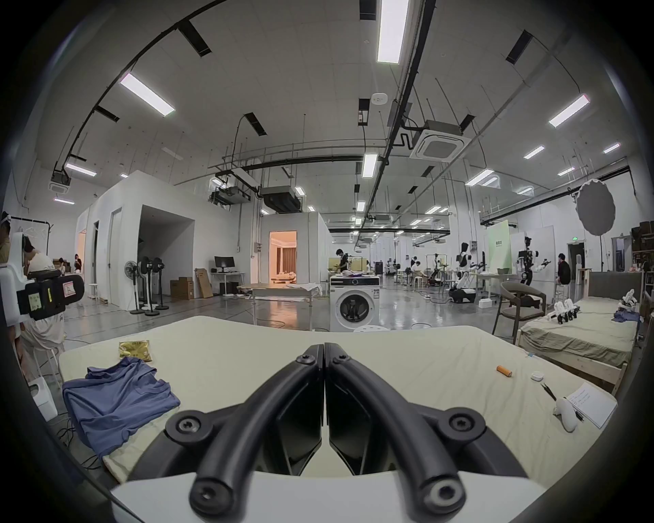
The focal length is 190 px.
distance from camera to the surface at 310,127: 510.4 cm.
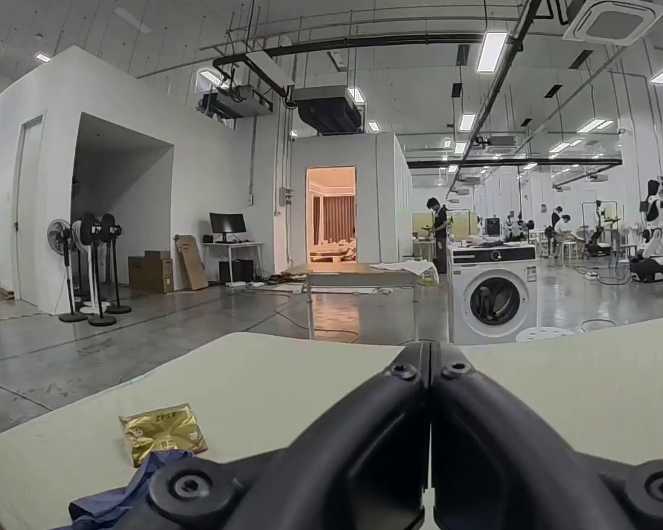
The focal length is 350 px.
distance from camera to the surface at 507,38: 348.3 cm.
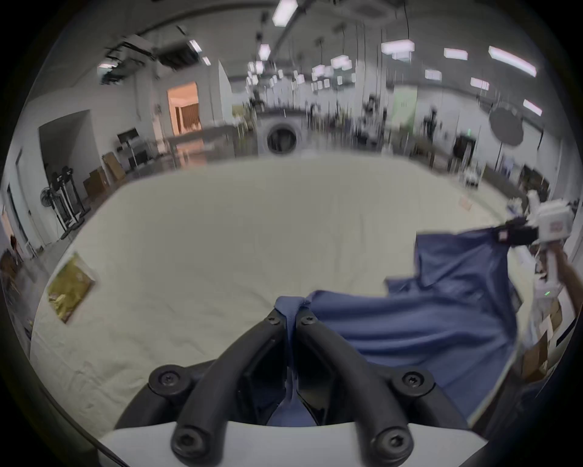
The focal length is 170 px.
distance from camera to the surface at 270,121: 160.8 cm.
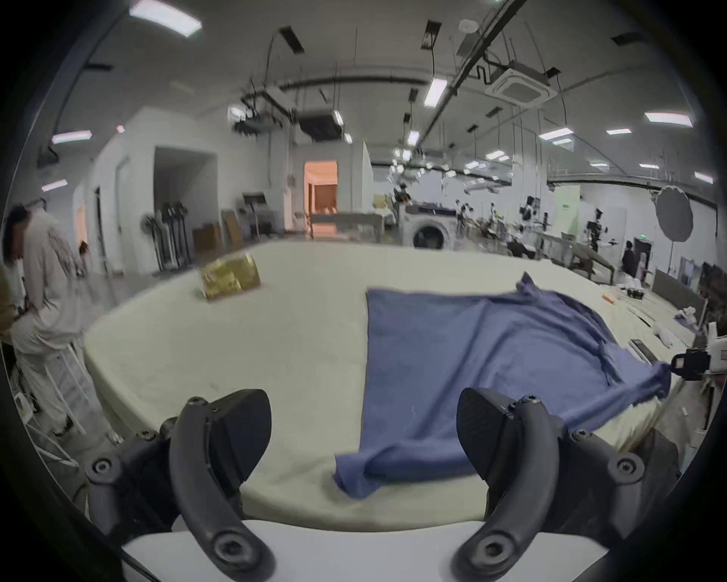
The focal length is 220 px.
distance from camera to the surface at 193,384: 21.0 cm.
